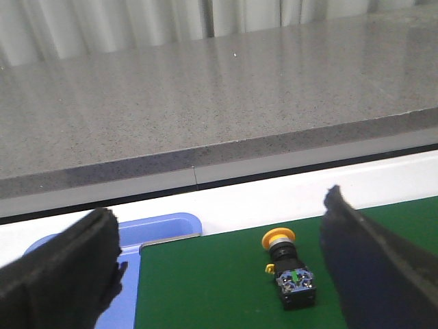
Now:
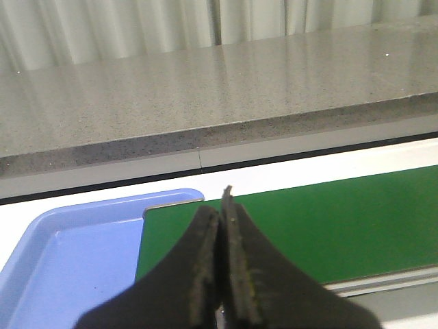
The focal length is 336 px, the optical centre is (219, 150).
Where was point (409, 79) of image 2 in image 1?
[408, 90]
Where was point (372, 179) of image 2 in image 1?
[371, 213]
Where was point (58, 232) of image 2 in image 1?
hidden
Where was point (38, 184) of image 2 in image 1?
[30, 205]
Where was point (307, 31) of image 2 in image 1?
[303, 22]
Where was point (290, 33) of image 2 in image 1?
[285, 24]
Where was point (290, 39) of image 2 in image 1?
[285, 32]
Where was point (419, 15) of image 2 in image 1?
[416, 4]
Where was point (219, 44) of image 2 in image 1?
[211, 36]
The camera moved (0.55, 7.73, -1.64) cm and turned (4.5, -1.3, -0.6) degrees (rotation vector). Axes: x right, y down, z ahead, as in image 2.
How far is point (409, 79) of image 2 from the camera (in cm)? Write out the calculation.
In image 1: (408, 90)
Lens distortion: small
Without the rotation = (408, 90) rotated by (-4.5, 1.3, 0.6) degrees = (417, 118)
Parallax in y = 118 - 79 = 39 px
Pixels from centre = 118 - 150 = -32 px
Depth = (focal length · move down - pixels from centre · move ahead) / parallax = (336 · 7.73 - (-32) · (-1.64)) / 39 = (2597.28 - 52.48) / 39 = 2544.8 / 39 = 65.3 cm
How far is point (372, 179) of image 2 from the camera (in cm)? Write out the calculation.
In image 1: (371, 213)
Lens distortion: small
Without the rotation = (371, 213) rotated by (-4.5, 1.3, 0.6) degrees = (382, 243)
Parallax in y = 243 - 179 = 64 px
Pixels from centre = 243 - 150 = 93 px
Depth = (focal length · move down - pixels from centre · move ahead) / parallax = (336 · 7.73 - 93 · (-1.64)) / 64 = (2597.28 - (-152.52)) / 64 = 2749.8 / 64 = 43.0 cm
